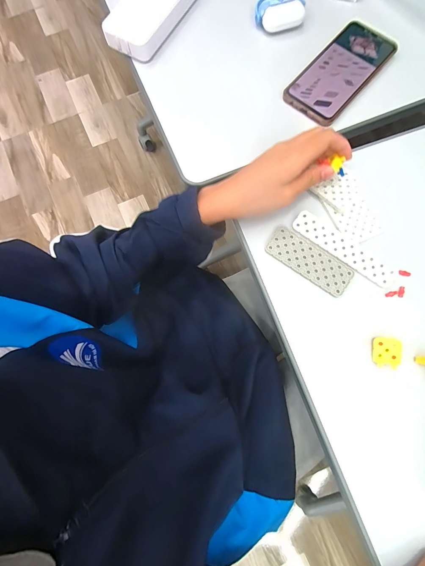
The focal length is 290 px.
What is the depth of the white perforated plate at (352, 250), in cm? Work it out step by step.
Opposite edges: (297, 216), (395, 283)
Physical size parallel to the image plane ≈ 13.6 cm
Size in the image = √((395 − 297)² + (283 − 216)²) = 119 px
Distance = focal length × physical size ÷ size in the image = 290 × 13.6 ÷ 119 = 33.1 cm
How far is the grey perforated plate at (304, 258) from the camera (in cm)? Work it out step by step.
Opposite edges: (271, 236), (347, 285)
Physical size parallel to the image plane ≈ 10.4 cm
Size in the image = √((347 − 271)² + (285 − 236)²) = 90 px
Distance = focal length × physical size ÷ size in the image = 290 × 10.4 ÷ 90 = 33.5 cm
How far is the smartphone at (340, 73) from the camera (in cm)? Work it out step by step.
Opposite edges: (376, 31), (301, 113)
Physical size parallel to the image plane ≈ 14.4 cm
Size in the image = √((376 − 301)² + (113 − 31)²) = 111 px
Distance = focal length × physical size ÷ size in the image = 290 × 14.4 ÷ 111 = 37.6 cm
